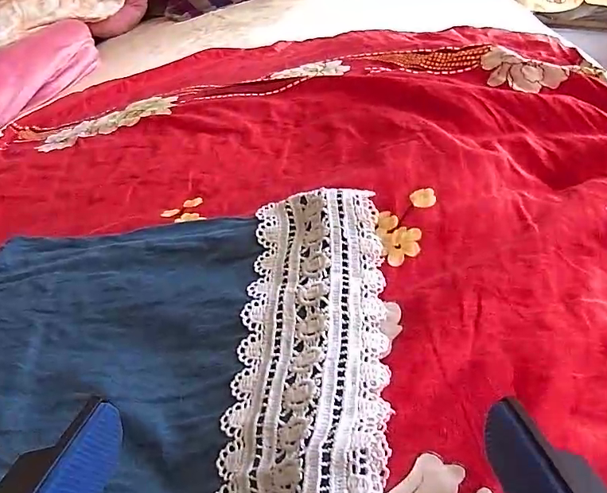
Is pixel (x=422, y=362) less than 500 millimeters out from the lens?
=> Yes.
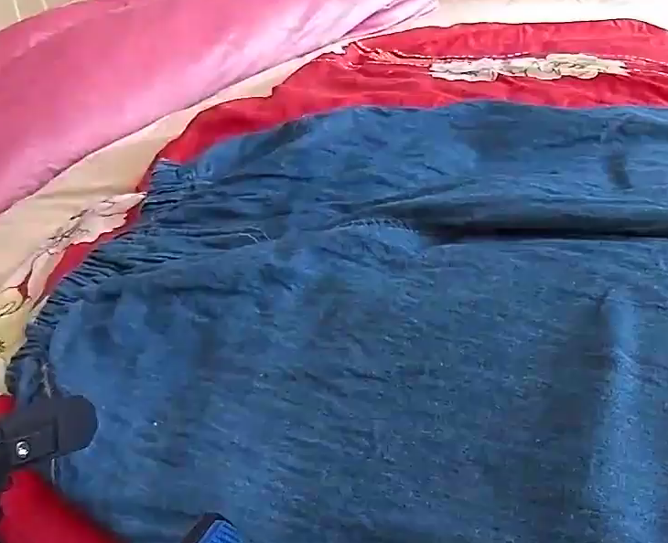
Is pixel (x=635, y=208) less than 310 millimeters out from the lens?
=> Yes.
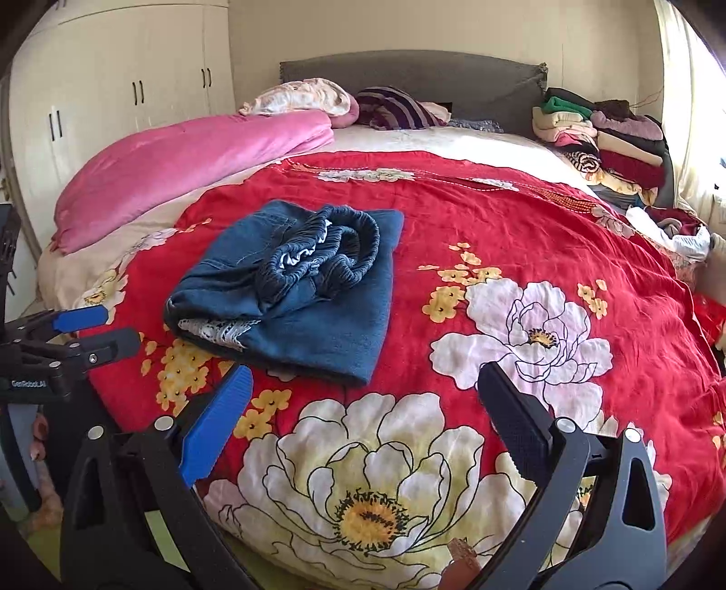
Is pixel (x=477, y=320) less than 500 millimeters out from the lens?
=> Yes.
